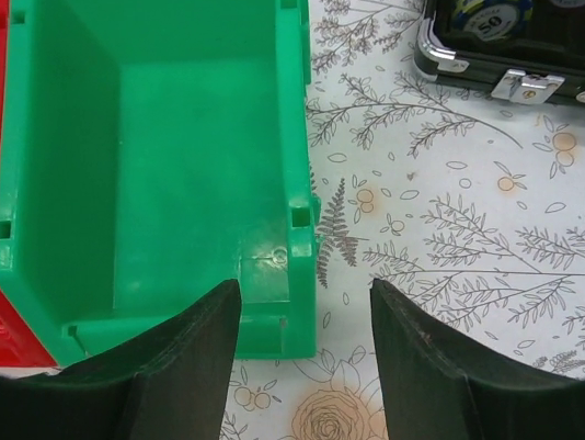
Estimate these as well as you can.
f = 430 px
How far away from the viewer does the spot at (148, 182) sit in inches? Round it. Answer in JSON. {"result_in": 10}
How far away from the viewer does the spot at (546, 222) sit in inches? Round it. Answer in JSON. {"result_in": 9}
How far away from the viewer does the spot at (218, 358) sit in inches? Round it. Answer in JSON. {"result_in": 4}
